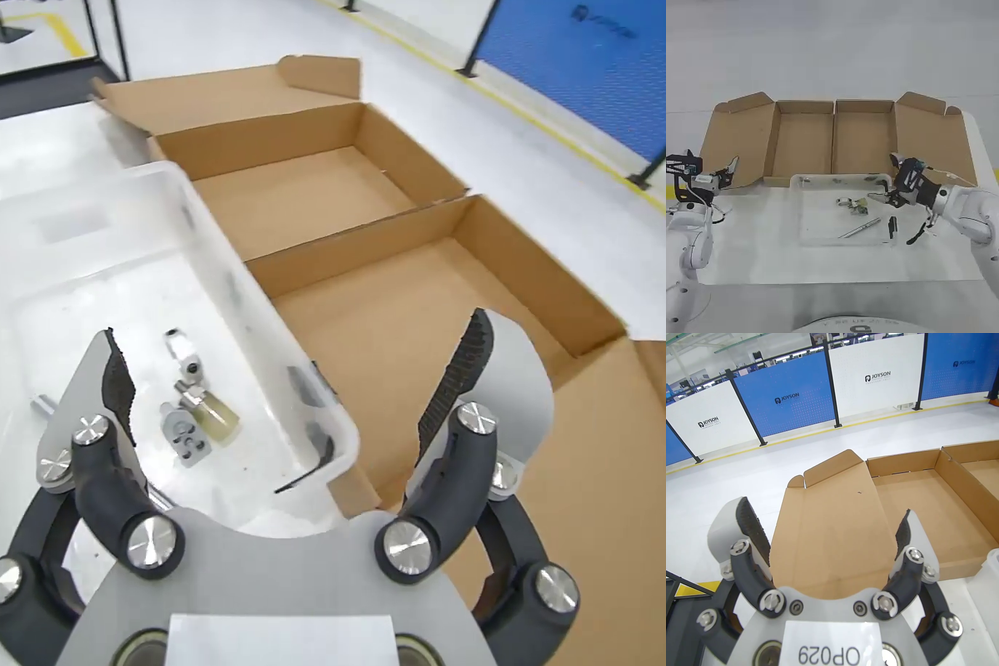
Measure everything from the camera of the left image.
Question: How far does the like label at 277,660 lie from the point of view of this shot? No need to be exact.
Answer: The camera is 5 cm from the like label at 277,660.

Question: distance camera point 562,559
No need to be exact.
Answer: About 26 cm.

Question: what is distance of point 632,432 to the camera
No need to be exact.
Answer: Looks like 32 cm.

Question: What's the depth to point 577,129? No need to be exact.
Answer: I'd say 231 cm.

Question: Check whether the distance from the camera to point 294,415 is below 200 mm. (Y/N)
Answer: N

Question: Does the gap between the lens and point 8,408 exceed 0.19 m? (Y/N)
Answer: Y

